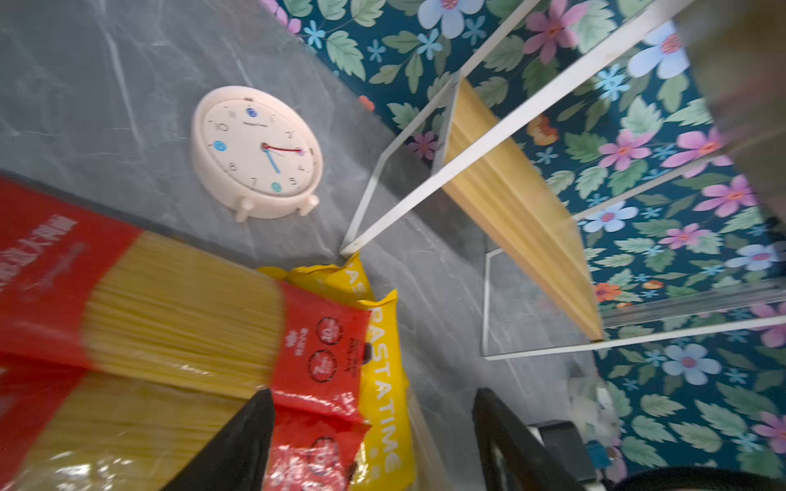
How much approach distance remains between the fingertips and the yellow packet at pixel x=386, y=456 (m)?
0.074 meters
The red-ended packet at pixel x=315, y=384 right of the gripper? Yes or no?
no
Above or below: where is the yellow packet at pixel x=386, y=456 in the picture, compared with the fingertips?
below
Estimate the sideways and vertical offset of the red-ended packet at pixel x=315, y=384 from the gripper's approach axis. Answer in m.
left by 0.042 meters, then down by 0.079 meters
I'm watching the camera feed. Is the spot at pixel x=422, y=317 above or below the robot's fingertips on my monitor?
above
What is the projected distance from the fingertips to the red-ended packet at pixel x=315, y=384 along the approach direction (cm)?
7.2 centimeters
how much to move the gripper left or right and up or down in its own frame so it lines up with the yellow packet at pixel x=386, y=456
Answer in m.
right by 0.010 meters, then down by 0.166 meters
